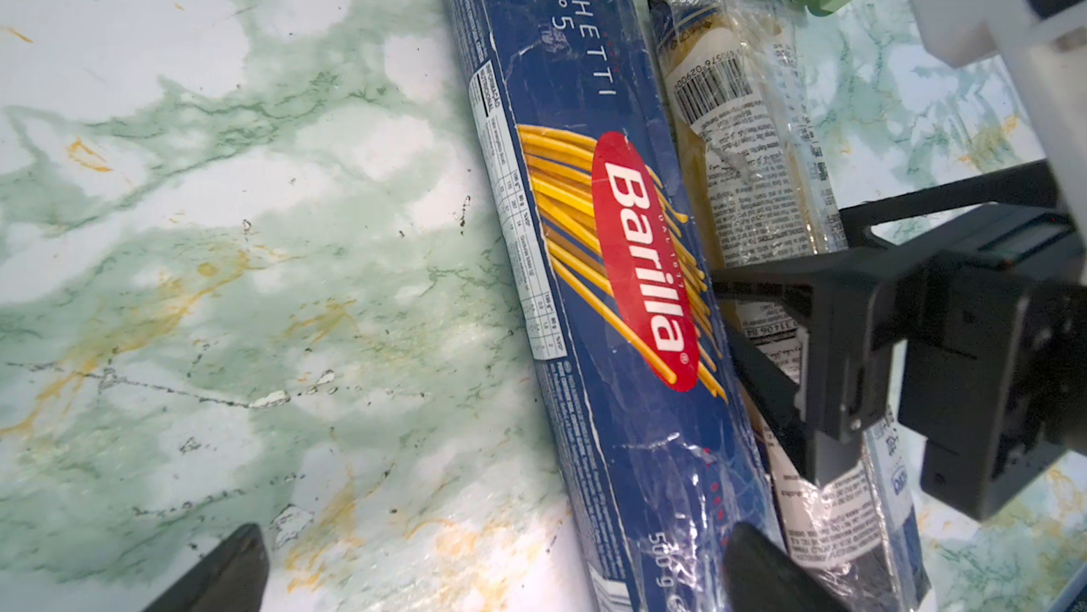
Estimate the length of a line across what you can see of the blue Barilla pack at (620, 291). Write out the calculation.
True size ≈ 6.7 cm
Endpoints: (525, 316), (706, 270)
Apparent size = sqrt((706 - 525)^2 + (316 - 270)^2) = 187 px
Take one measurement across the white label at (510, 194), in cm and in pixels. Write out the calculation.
True size ≈ 10.0 cm
Endpoints: (480, 68), (550, 358)
Apparent size = sqrt((550 - 480)^2 + (358 - 68)^2) = 298 px
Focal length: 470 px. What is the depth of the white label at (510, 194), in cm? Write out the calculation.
Depth = focal length * true size / apparent size = 470 * 10.0 / 298 = 15.8 cm
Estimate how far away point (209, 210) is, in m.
0.151
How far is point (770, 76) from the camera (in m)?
0.209
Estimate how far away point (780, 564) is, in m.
0.081
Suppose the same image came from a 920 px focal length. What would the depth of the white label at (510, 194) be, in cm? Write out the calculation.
Depth = focal length * true size / apparent size = 920 * 10.0 / 298 = 30.9 cm
